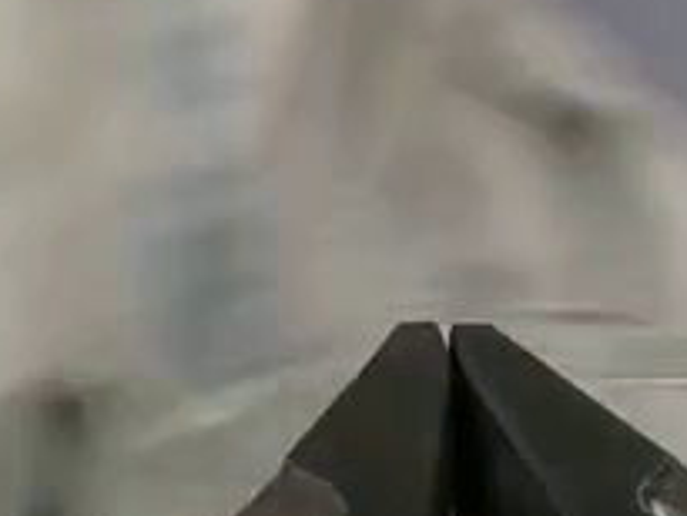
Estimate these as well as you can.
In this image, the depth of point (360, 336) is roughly 12 inches.
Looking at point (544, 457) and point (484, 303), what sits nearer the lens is point (544, 457).
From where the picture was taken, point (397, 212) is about 12 inches away.
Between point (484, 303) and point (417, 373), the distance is 8 inches.
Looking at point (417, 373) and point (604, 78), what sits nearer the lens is point (417, 373).
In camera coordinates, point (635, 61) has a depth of 13 inches.
